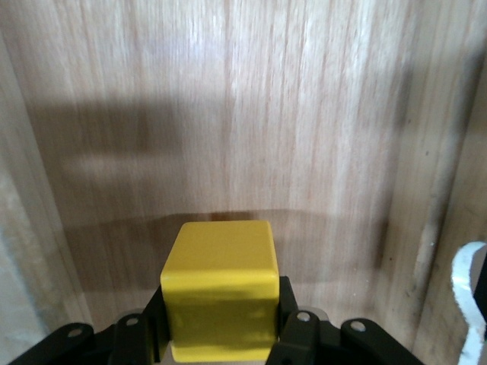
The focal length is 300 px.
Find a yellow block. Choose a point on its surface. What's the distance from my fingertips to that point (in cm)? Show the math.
Where the fingertips would meet: pixel (225, 290), depth ≈ 16.4 cm
Yellow block: pixel (221, 274), depth ≈ 12.1 cm
Ahead = object depth - fingertip depth = 12.1 - 16.4 = -4.3 cm
Right of the fingertips ≈ 0.1 cm
Down from the fingertips ≈ -2.3 cm
Total distance = √(ahead² + right² + down²) = √((-4.3)² + 0.1² + (-2.3)²) = 4.9 cm
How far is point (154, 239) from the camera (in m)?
0.190
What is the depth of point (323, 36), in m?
0.145
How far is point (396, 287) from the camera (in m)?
0.182
